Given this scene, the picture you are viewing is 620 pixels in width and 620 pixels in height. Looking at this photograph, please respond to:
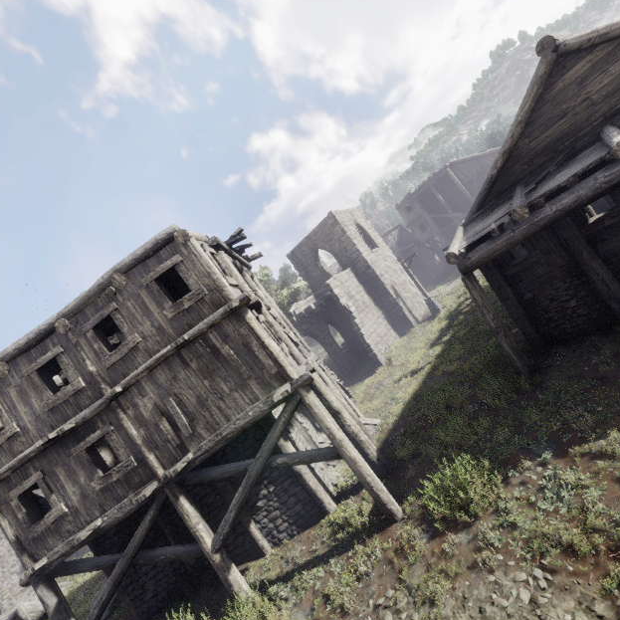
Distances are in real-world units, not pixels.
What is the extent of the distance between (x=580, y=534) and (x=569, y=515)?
15.1 inches

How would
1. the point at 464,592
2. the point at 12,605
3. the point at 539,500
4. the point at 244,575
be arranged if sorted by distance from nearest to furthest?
the point at 464,592
the point at 539,500
the point at 244,575
the point at 12,605

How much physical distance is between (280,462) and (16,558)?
132 ft

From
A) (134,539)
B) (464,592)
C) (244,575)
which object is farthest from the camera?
(244,575)

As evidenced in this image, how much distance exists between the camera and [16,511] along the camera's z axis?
9.08 m

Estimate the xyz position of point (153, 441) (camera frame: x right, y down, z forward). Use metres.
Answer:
(-4.43, 3.73, 9.02)

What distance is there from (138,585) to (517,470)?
12757mm

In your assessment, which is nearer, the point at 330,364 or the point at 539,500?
the point at 539,500

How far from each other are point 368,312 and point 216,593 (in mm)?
18026

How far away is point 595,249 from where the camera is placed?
9.65 m

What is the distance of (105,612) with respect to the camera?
1312 cm

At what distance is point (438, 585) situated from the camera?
608cm

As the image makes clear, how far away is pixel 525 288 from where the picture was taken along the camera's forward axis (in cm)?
1129

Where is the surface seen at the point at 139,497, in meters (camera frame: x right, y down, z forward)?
(-4.45, 4.89, 8.29)

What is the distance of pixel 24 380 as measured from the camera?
942 centimetres

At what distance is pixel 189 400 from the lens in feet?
29.6

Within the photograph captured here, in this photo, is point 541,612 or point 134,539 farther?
point 134,539

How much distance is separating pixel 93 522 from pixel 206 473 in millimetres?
3446

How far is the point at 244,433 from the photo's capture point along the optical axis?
11103 mm

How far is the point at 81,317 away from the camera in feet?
30.8

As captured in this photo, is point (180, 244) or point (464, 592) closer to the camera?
point (464, 592)

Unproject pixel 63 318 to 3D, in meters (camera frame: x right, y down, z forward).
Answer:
(-7.23, 0.26, 9.34)

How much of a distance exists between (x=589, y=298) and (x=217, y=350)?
1180 centimetres
